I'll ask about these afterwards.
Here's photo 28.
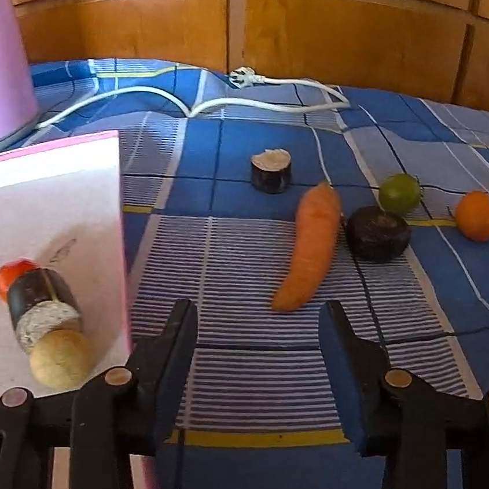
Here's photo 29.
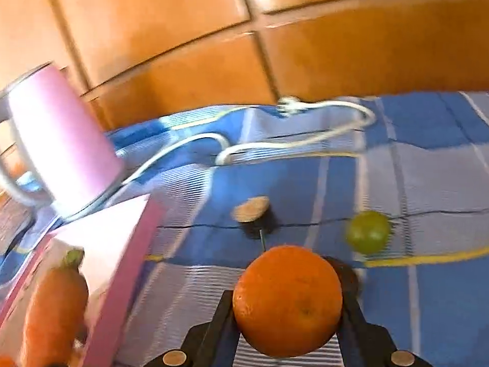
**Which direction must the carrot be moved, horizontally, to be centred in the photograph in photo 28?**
left

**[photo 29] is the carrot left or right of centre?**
left

